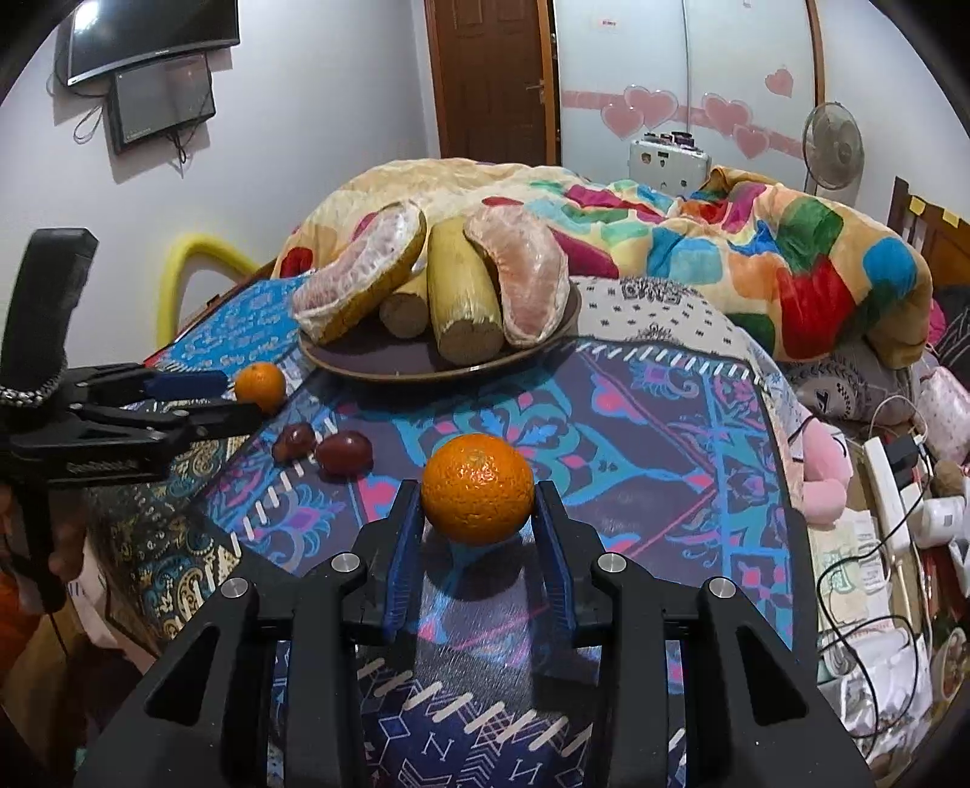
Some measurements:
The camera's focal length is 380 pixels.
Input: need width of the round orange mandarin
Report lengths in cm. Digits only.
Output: 3.4
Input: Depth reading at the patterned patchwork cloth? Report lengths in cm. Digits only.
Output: 17.1
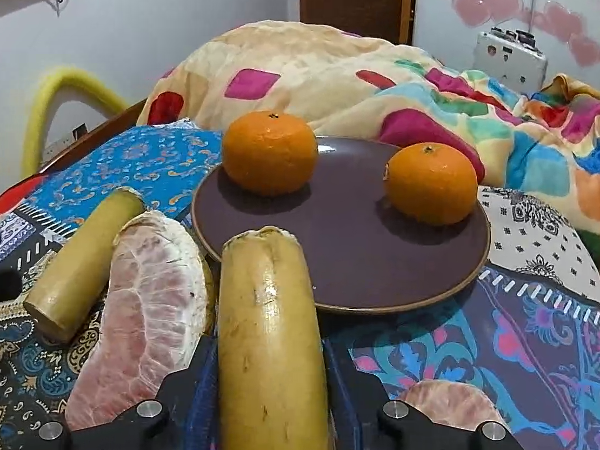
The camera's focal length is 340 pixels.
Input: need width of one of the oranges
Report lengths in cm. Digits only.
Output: 6.3
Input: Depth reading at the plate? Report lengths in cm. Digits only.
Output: 19.2
